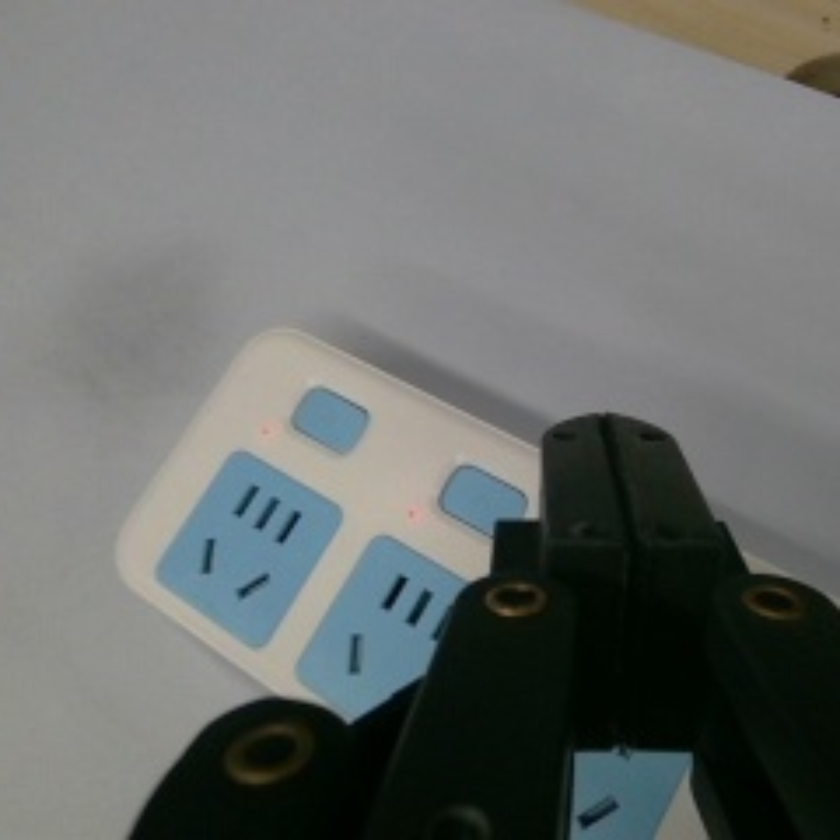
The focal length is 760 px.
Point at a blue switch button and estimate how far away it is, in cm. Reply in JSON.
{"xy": [481, 498], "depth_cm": 15.9}
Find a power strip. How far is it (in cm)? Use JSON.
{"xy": [327, 498], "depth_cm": 16.5}
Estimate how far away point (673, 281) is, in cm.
19.9
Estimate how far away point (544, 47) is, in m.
0.233
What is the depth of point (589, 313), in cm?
20.0
